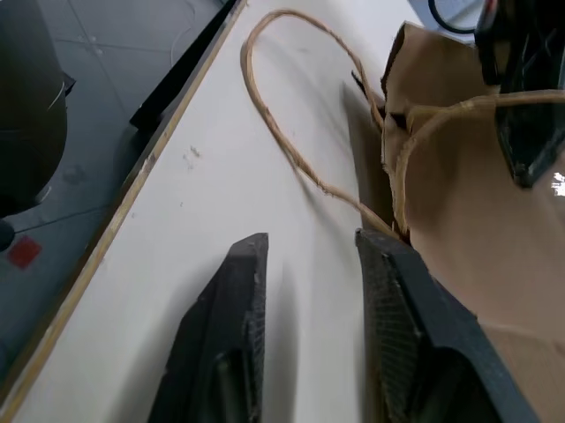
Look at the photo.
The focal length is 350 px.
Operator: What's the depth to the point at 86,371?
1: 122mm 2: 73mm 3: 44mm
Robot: 2
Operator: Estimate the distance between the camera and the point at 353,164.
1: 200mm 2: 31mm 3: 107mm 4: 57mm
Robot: 1
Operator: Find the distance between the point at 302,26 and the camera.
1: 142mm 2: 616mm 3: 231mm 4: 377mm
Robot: 3
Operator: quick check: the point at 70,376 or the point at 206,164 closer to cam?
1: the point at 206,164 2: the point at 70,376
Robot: 2
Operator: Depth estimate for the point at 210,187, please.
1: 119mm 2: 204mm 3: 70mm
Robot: 1
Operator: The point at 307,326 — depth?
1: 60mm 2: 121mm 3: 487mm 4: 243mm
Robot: 2
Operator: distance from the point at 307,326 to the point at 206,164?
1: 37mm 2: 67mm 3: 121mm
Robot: 2
